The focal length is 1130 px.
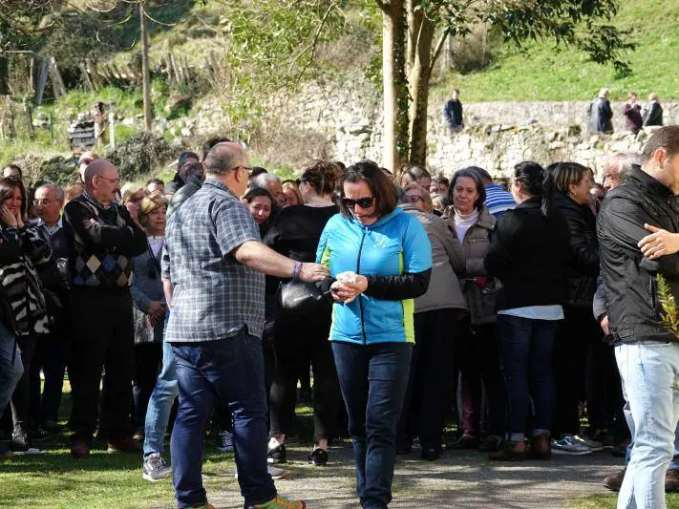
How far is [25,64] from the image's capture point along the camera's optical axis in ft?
151

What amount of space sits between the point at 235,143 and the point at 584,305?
3461 mm

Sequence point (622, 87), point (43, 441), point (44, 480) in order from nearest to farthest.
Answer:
point (44, 480), point (43, 441), point (622, 87)

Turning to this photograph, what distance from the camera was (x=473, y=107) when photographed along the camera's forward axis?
41.3 meters

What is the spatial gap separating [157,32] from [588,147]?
29187mm

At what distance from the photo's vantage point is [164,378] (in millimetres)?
7528

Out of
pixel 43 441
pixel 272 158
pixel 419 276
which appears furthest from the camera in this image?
pixel 272 158

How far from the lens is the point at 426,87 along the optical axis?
1580 cm

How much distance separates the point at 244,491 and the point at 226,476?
1.44 meters

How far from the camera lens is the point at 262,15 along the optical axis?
16865 mm

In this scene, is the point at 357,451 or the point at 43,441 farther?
the point at 43,441

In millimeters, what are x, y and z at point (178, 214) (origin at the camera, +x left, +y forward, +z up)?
(908, 6367, 226)

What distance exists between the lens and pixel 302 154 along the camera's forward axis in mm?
32647

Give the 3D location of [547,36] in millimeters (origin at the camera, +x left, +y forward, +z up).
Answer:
(-2653, 14472, 2774)

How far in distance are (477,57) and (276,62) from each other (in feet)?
108

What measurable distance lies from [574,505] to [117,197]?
21.1 feet

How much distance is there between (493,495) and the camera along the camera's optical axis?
704cm

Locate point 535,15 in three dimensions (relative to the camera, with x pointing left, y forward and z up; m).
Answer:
(-2.35, 13.66, 2.87)

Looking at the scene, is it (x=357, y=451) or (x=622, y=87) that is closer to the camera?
(x=357, y=451)

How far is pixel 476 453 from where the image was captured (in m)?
8.60

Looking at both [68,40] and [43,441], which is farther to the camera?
[68,40]

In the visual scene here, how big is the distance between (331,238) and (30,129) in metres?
36.5

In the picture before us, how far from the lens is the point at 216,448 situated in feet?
28.8
